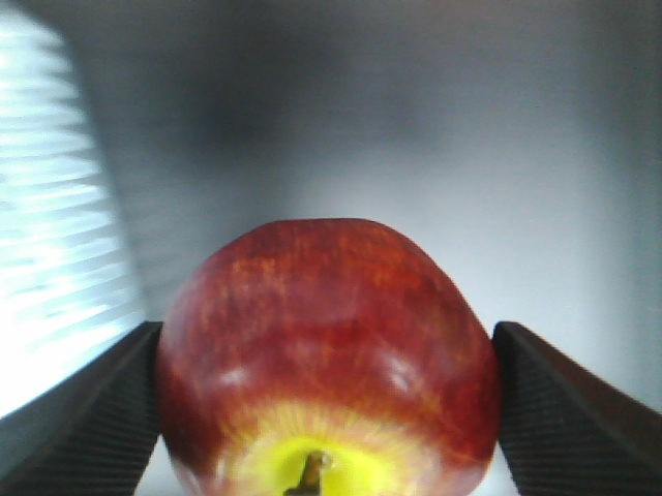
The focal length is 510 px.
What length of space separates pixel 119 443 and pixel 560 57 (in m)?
0.228

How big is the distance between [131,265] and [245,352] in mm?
183

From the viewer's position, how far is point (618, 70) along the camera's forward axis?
229mm

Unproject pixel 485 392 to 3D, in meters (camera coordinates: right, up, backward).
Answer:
(0.032, -0.033, -0.109)

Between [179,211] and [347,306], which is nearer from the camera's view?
[347,306]

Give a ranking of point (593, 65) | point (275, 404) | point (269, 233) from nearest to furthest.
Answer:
point (275, 404)
point (269, 233)
point (593, 65)

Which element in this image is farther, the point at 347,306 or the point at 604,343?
the point at 604,343

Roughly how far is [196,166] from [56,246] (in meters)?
0.081

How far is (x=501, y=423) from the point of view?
4.56 inches

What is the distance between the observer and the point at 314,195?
0.251 metres

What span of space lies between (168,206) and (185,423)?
16.9cm

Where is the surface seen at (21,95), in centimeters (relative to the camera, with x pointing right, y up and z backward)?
(-14.6, 6.6, -24.5)

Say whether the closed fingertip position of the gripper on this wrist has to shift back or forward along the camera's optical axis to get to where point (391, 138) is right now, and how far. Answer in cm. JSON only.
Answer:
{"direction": "forward", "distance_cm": 12.6}

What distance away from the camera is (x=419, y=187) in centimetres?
24.9

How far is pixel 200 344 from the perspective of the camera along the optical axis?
4.01 inches

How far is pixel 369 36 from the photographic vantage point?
237mm

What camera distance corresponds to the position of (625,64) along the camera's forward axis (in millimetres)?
228

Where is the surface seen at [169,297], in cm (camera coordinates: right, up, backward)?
(-8.2, -3.2, -26.2)

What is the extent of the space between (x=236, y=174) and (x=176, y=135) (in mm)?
34

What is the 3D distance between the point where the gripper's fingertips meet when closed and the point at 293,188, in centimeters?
14.2

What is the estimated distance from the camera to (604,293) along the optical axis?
244 millimetres

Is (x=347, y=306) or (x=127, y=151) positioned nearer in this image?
(x=347, y=306)

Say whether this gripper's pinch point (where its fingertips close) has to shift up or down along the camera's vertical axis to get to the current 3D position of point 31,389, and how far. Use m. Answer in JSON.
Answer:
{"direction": "down", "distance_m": 0.041}

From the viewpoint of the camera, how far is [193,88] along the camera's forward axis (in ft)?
0.806

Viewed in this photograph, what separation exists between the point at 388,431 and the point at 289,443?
1.9 cm

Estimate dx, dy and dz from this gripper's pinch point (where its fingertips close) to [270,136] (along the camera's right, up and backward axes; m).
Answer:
(-0.029, 0.077, -0.128)

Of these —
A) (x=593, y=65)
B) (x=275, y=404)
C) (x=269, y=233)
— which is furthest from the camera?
(x=593, y=65)
